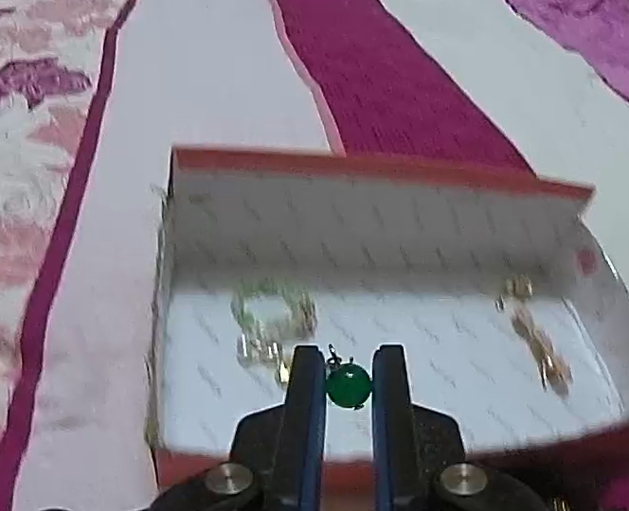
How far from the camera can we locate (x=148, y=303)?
0.328 metres

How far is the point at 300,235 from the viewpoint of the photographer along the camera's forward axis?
358mm

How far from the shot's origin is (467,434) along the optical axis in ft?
0.959

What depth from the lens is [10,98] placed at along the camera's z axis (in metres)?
0.460

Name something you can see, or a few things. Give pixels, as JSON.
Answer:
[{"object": "pale green bracelet", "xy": [272, 309]}, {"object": "green bead pendant", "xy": [350, 385]}]

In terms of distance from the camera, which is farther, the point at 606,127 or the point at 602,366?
the point at 606,127

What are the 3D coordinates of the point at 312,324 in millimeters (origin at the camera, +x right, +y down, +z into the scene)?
(-2, 39, 334)

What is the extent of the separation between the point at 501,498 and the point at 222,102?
48.5 centimetres

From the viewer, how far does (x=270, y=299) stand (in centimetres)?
34.6

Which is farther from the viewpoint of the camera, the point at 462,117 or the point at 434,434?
the point at 462,117

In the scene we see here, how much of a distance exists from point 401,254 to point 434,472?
11.87 inches

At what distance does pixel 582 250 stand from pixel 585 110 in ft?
1.135

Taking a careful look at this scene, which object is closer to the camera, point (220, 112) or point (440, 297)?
point (440, 297)

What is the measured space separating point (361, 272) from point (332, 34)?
1.389 feet

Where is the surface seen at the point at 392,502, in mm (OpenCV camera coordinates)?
(11, 36, 79)

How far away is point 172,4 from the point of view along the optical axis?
27.57 inches

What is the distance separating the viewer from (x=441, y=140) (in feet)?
1.705

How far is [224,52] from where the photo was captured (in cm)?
60.2
